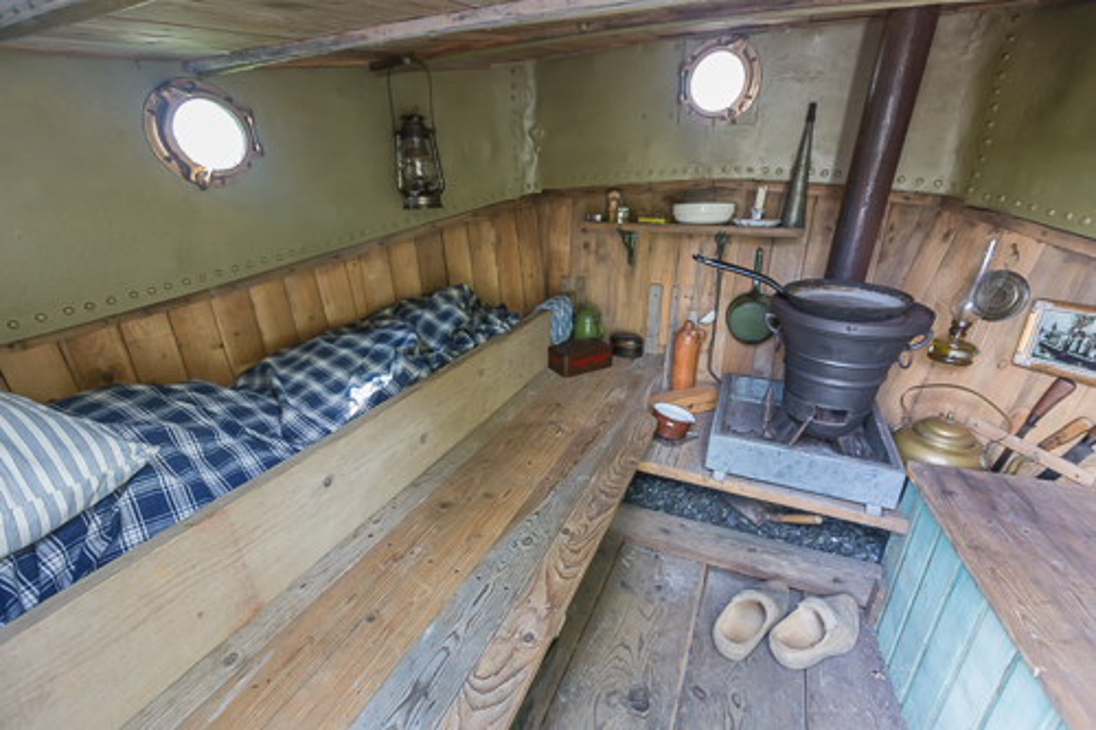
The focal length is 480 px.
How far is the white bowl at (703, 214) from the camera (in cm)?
234.4
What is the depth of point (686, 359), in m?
2.70
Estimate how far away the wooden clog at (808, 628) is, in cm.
182.5
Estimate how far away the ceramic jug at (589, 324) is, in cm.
269.5
